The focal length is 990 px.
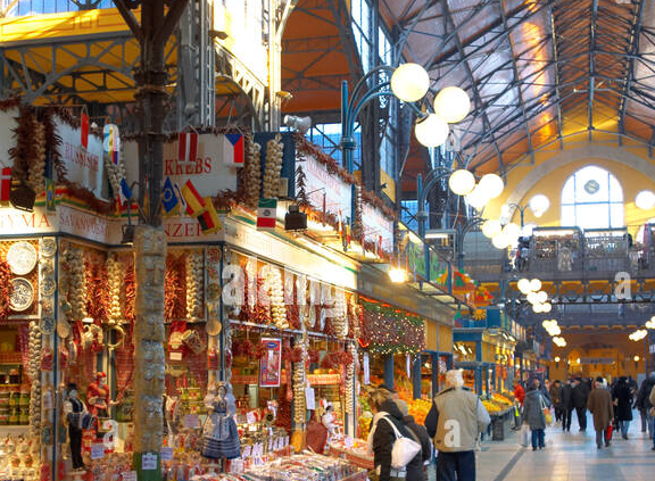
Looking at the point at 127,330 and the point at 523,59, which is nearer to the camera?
the point at 127,330

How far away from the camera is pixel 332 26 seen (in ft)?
78.4

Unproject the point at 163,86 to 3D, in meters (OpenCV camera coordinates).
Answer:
(-1.10, -1.01, 6.71)

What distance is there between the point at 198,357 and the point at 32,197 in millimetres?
2207

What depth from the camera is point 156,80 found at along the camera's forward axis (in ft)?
21.8

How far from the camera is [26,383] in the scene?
7.56 metres

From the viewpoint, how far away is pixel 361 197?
1122 cm

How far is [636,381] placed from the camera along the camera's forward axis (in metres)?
62.4

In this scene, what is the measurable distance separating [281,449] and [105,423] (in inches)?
78.3

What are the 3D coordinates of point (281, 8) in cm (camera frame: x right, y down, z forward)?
(-60, -293, 1301)

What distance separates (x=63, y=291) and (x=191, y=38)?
4.48 meters

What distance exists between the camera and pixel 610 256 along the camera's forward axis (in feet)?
115

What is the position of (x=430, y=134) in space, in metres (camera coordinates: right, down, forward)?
(0.97, -0.99, 9.62)

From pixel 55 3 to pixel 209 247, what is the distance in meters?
9.27

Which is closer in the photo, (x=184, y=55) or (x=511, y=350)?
(x=184, y=55)

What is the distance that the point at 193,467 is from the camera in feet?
22.7

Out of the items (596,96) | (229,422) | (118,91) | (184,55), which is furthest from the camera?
(596,96)

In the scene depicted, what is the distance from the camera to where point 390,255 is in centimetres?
1310

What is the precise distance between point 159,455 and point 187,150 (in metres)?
2.37

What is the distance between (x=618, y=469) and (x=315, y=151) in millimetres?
9523

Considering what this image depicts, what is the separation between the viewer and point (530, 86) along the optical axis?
4159 centimetres

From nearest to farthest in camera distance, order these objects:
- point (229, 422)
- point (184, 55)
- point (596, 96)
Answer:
point (229, 422)
point (184, 55)
point (596, 96)

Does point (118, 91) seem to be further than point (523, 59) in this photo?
No
